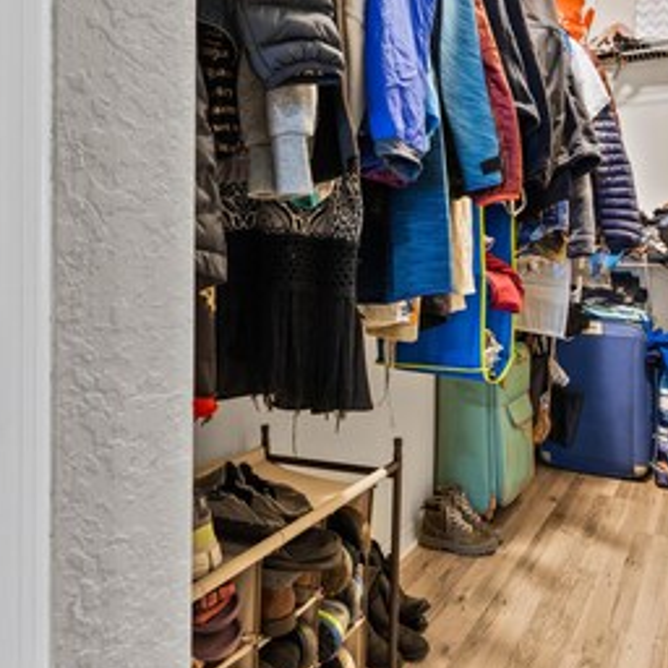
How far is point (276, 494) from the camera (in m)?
1.113
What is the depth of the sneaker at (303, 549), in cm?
113.8
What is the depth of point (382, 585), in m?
1.716
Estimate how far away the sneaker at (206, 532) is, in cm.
86.7
